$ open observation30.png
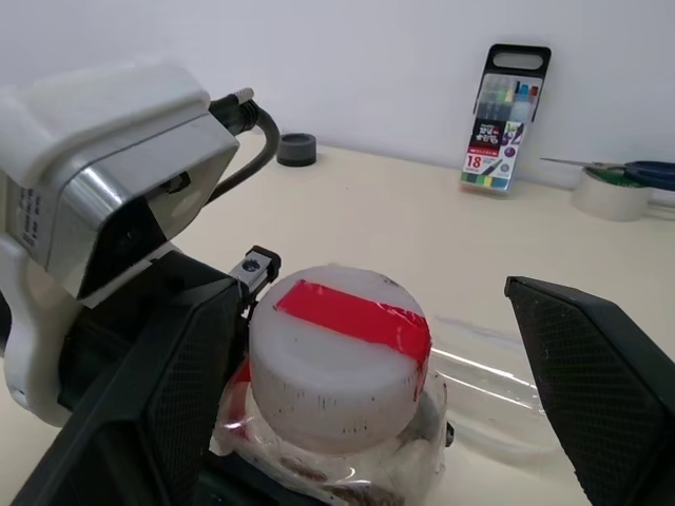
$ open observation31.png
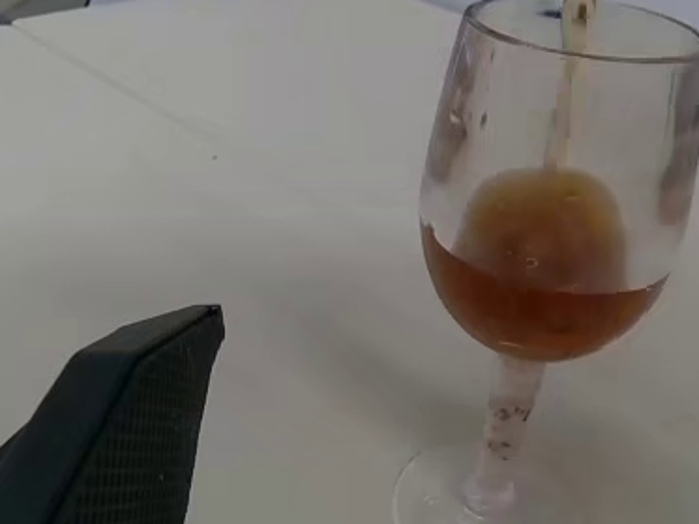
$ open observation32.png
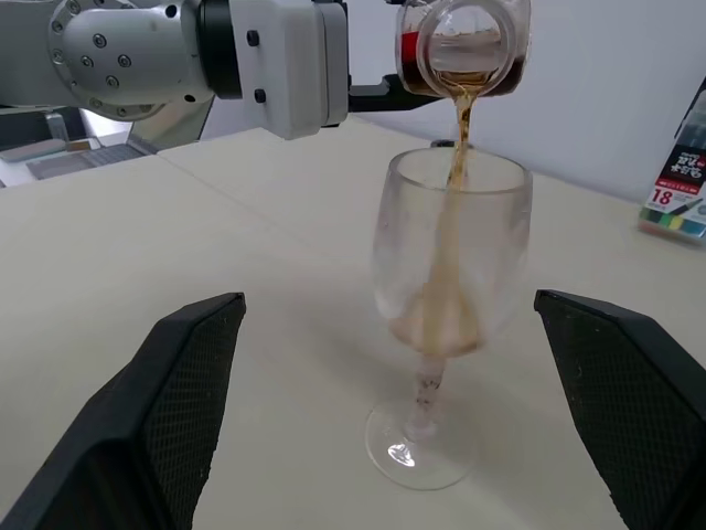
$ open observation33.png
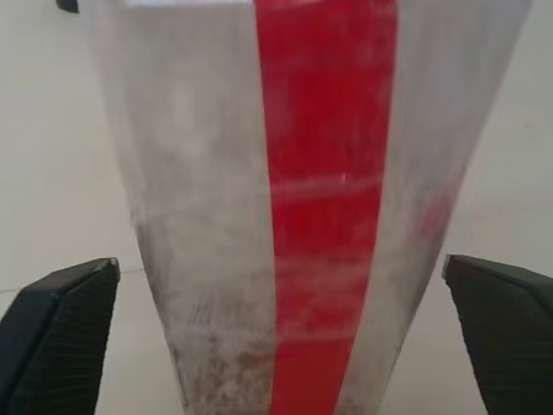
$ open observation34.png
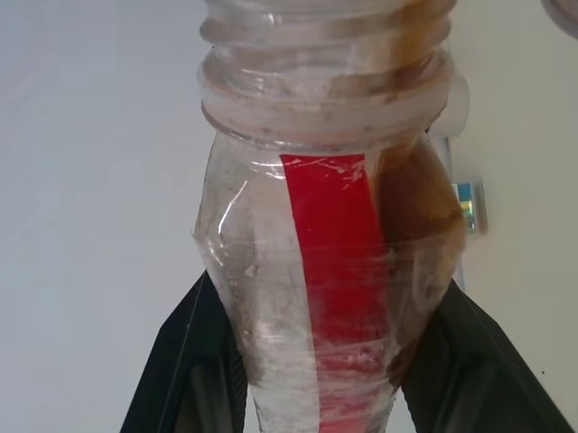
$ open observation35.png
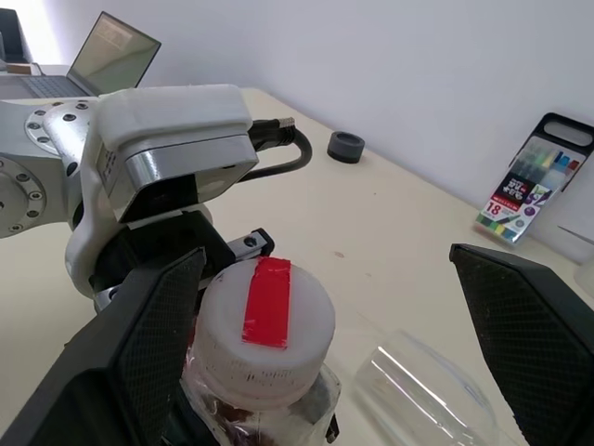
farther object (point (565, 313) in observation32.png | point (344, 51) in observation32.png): Point (344, 51) in observation32.png.
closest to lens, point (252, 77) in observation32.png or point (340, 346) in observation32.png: Point (252, 77) in observation32.png.
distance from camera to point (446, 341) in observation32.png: 19 centimeters.
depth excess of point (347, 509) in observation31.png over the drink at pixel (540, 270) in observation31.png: 8 centimeters.
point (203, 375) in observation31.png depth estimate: 10 centimeters.
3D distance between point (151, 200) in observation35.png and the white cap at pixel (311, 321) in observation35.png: 6 centimeters.
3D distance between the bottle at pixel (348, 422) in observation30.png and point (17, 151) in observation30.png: 8 centimeters.
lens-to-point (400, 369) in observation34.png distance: 7 centimeters.
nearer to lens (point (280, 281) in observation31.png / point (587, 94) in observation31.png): Point (587, 94) in observation31.png.
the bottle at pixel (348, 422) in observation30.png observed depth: 9 centimeters.
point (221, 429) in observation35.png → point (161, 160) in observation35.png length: 9 centimeters.
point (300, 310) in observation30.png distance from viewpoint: 10 centimeters.
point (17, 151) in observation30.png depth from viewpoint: 7 centimeters.
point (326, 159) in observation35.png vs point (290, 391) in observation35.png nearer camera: Point (290, 391) in observation35.png.
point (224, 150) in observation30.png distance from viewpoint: 10 centimeters.
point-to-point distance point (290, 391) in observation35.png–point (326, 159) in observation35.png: 57 centimeters.
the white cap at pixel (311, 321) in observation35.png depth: 11 centimeters.
